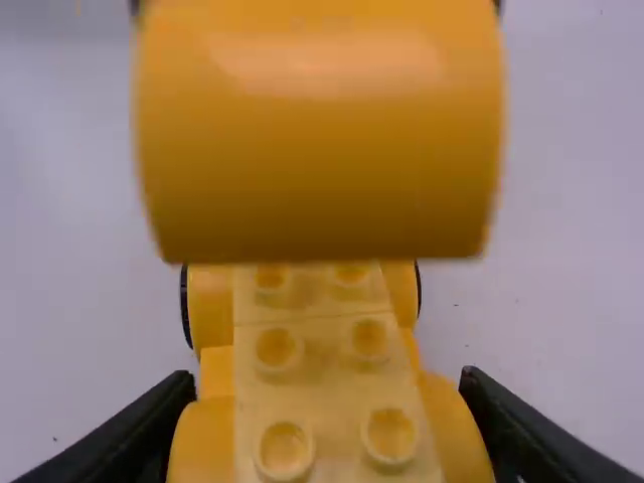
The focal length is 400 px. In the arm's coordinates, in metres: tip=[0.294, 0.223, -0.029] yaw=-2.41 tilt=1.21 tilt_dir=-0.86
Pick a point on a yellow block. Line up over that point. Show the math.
Yellow block: at (329, 130)
Where the gripper would land: (326, 390)
Error right in the image: about -0.005 m
Error up in the image: about -0.008 m, after correcting for the viewing angle (in raw pixels, the point is above the landing spot)
Image right, in the arm's axes = (cos(yaw), sin(yaw)) = (cos(-2.41), sin(-2.41)) = (-0.744, -0.668)
Image up, in the arm's axes = (-sin(yaw), cos(yaw)) = (0.668, -0.744)
Move = error right * image right + error up * image up = -0.005 * (-0.744, -0.668) + (-0.008) * (0.668, -0.744) = (-0.002, 0.009) m
New position = tip + move = (0.294, 0.223) + (-0.002, 0.009) = (0.292, 0.232) m
Distance to move = sqrt((-0.002)^2 + 0.009^2) = 0.009 m
Lined up already (within 0.02 m)? 0.009 < 0.02, so yes
